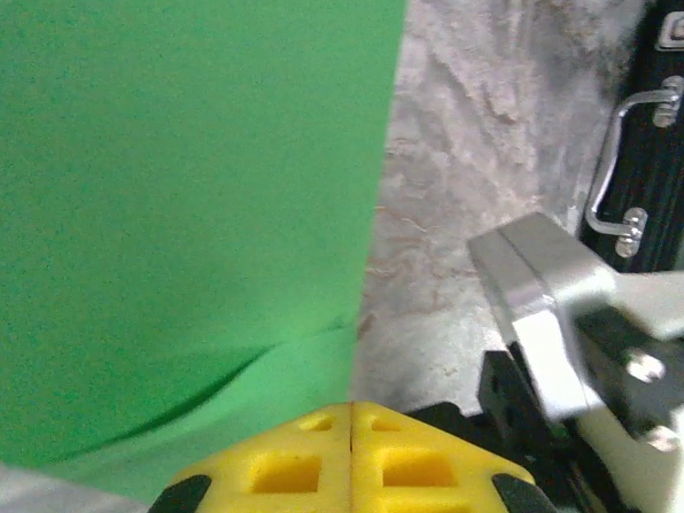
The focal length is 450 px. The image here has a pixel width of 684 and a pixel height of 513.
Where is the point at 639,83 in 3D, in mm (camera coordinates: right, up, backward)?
(221, 129, -331)

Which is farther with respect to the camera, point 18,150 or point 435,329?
point 435,329

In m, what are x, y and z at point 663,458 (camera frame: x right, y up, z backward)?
(0.075, -0.047, -0.103)

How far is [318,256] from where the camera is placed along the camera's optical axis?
0.438 ft

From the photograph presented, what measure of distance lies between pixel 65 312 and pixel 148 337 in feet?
0.061

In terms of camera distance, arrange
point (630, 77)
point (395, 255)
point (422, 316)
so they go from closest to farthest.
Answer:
point (395, 255), point (422, 316), point (630, 77)

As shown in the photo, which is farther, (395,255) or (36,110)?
(395,255)

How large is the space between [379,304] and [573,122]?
197 millimetres

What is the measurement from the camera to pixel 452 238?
19.4cm

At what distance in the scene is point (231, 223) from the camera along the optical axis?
10.8 centimetres

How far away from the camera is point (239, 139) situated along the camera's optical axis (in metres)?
0.104

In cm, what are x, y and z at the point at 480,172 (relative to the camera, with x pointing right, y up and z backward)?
(6.1, 3.7, -19.7)

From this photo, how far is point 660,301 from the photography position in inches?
3.61

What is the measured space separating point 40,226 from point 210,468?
0.168 feet

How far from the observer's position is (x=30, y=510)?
8.9 cm

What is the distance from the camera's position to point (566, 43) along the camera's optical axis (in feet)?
0.774

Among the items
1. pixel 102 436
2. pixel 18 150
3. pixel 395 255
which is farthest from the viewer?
pixel 395 255

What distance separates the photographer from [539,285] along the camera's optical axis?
100 millimetres

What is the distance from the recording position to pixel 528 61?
8.17 inches

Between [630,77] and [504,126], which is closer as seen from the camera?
[504,126]

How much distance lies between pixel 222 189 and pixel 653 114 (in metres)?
0.341

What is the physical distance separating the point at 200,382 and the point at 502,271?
0.080 meters

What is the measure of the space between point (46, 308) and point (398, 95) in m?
0.113
